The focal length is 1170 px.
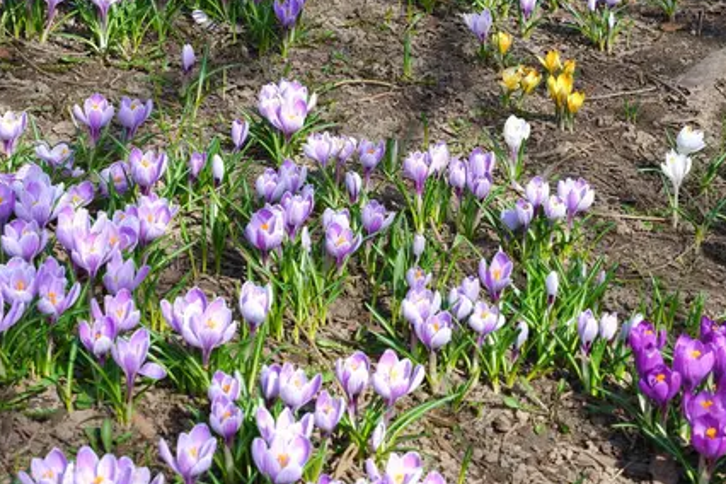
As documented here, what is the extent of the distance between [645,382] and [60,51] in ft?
7.96

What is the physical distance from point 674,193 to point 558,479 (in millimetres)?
1315

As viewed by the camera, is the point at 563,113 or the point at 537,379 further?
the point at 563,113

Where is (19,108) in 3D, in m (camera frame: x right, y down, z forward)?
(-1.10, -0.43, 3.73)

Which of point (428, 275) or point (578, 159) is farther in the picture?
point (578, 159)

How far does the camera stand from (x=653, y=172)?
3732 millimetres

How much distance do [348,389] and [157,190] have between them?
3.45 ft

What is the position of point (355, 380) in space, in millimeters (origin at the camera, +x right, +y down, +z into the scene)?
(-16, 293, 2472)

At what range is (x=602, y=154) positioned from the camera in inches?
150

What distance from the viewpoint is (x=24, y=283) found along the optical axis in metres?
2.56

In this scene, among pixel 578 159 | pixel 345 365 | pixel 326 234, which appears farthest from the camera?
pixel 578 159

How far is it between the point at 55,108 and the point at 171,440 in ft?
5.22

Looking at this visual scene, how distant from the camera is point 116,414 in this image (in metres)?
2.57

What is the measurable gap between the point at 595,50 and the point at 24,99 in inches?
82.9

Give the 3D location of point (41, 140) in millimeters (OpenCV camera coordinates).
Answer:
(-928, -293, 3376)

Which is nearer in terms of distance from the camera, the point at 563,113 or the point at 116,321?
the point at 116,321

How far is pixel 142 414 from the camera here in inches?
103

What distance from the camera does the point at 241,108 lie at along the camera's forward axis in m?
3.82

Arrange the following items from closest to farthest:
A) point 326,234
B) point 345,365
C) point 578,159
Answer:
point 345,365 < point 326,234 < point 578,159

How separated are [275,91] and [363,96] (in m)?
0.49

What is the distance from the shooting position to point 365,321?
302 cm

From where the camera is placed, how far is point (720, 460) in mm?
2541

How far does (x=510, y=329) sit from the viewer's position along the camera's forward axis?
9.22 feet
